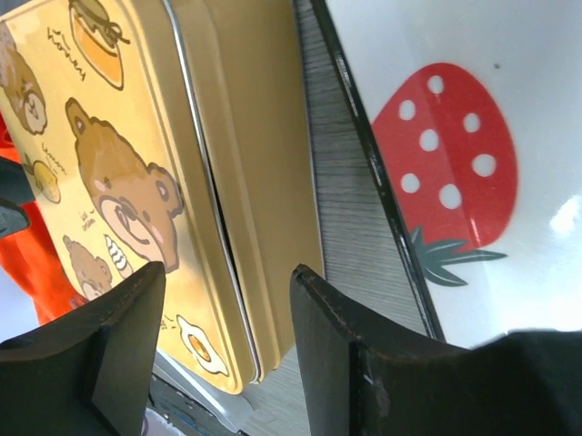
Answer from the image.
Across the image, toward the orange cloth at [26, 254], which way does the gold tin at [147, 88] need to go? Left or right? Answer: left
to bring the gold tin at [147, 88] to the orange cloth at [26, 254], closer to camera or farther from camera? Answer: farther
